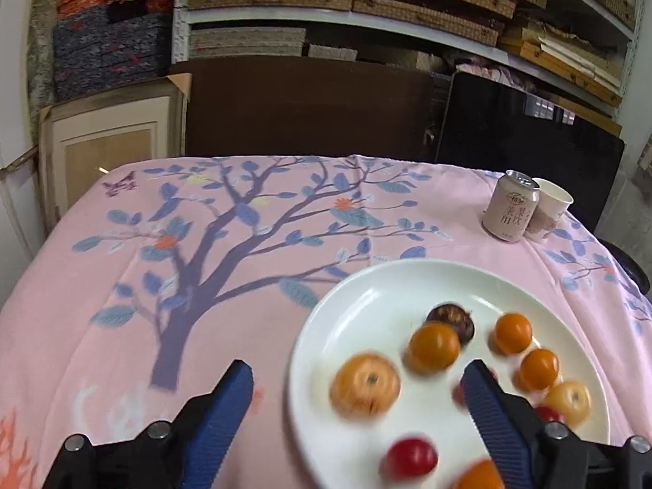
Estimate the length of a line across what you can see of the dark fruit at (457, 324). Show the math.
True size ≈ 4.2 cm
Endpoints: (432, 308), (474, 335)
Size in pixels = √((474 - 432)² + (335 - 308)²) = 50 px
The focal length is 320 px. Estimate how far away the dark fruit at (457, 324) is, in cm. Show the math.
Depth = focal length · true size / size in pixels = 320 · 4.2 / 50 = 26.9 cm
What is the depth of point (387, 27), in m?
0.82
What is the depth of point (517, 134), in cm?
99.4
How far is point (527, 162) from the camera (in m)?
1.06
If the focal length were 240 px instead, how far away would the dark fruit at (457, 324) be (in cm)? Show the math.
Depth = focal length · true size / size in pixels = 240 · 4.2 / 50 = 20.2 cm
